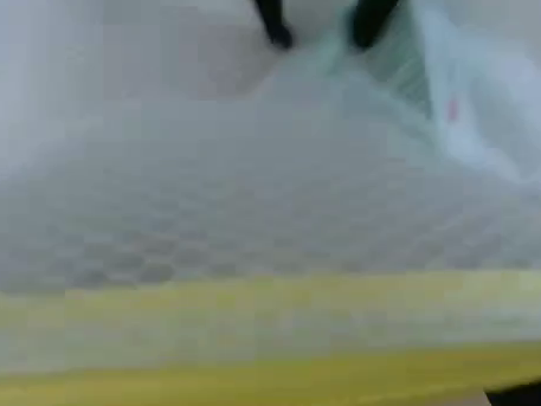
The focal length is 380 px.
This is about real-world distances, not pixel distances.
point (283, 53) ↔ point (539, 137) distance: 101 millimeters
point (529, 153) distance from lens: 137 millimeters
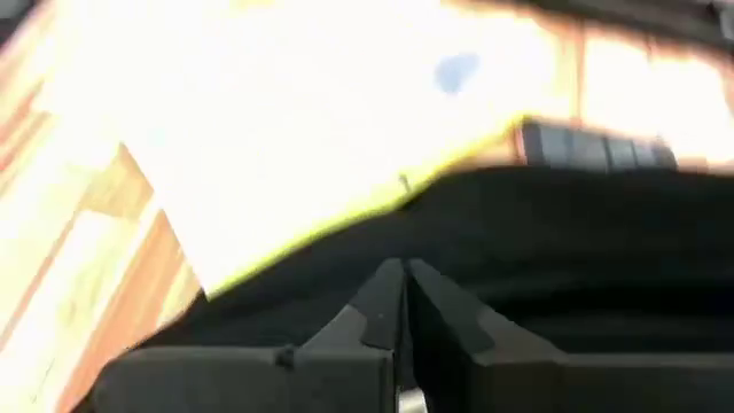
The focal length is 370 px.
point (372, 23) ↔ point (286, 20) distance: 90 millimeters
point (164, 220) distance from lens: 288 millimeters
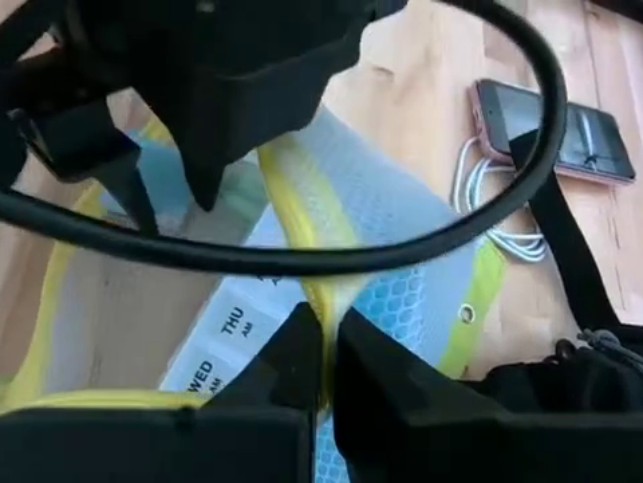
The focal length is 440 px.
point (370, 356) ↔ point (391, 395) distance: 13 millimeters
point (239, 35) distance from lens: 96 millimeters
